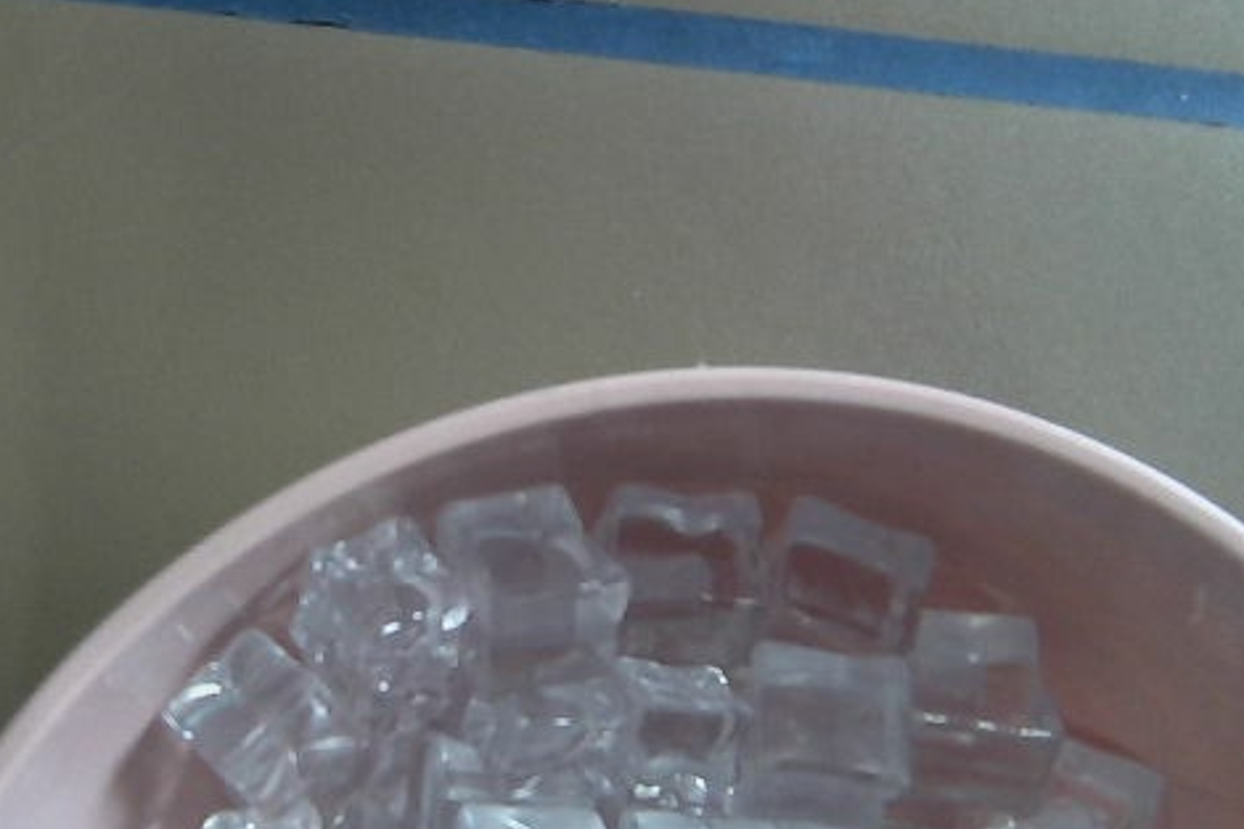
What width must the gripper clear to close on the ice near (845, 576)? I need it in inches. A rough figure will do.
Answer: Best guess: 1 inch.
